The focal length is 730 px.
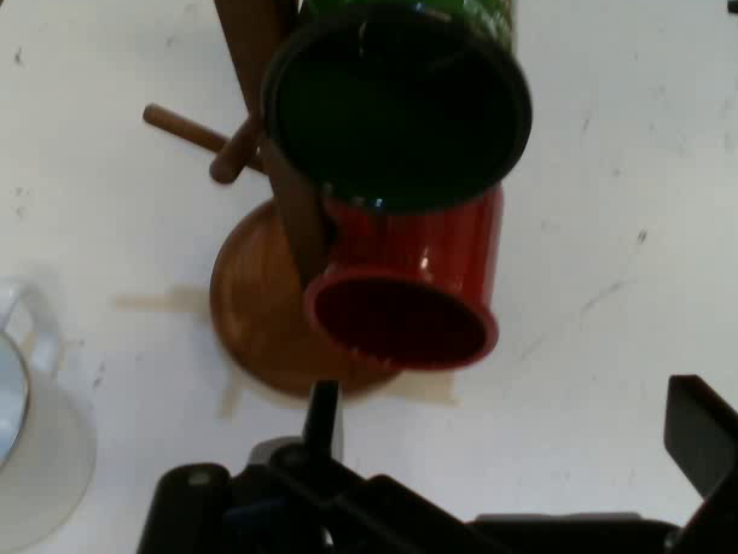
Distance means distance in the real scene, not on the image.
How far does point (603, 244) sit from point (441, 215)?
6.81 inches

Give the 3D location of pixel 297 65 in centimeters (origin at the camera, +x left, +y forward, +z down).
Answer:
(2.4, 24.3, -7.0)

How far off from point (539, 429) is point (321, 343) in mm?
139

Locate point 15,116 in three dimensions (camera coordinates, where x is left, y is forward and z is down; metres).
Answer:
(0.270, 0.563, -0.123)

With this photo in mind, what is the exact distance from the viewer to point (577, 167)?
19.87 inches

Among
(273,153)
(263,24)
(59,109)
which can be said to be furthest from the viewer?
(59,109)

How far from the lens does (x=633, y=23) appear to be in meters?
0.559

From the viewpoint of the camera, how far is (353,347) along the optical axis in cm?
41.2

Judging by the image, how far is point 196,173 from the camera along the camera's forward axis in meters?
0.528

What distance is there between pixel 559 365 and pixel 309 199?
193 millimetres

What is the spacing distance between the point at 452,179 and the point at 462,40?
0.068 metres

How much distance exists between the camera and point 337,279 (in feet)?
1.151

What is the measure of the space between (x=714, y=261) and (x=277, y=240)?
27.8cm

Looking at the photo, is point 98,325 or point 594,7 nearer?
point 98,325

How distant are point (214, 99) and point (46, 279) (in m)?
0.180

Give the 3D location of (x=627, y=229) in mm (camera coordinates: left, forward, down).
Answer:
(-168, 479, -31)

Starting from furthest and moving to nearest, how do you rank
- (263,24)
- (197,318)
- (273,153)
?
(197,318), (273,153), (263,24)

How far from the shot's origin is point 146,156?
1.765 feet

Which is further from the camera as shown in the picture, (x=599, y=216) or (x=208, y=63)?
(x=208, y=63)

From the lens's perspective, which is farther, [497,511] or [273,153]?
[497,511]

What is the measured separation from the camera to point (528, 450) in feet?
1.375

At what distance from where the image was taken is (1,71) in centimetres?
58.6

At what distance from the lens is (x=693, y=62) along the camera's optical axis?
1.761ft
